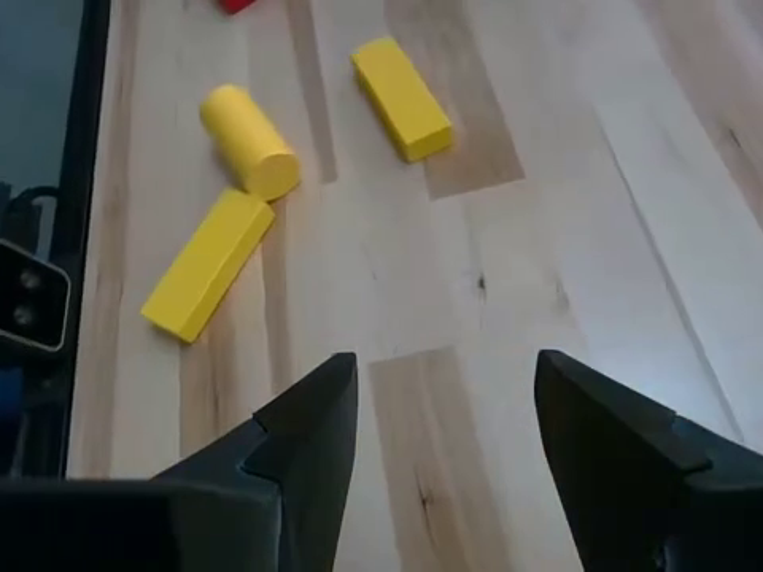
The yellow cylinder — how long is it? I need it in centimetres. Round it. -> approx. 7 cm
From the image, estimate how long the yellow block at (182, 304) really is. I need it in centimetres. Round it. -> approx. 7 cm
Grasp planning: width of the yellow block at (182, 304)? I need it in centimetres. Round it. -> approx. 3 cm
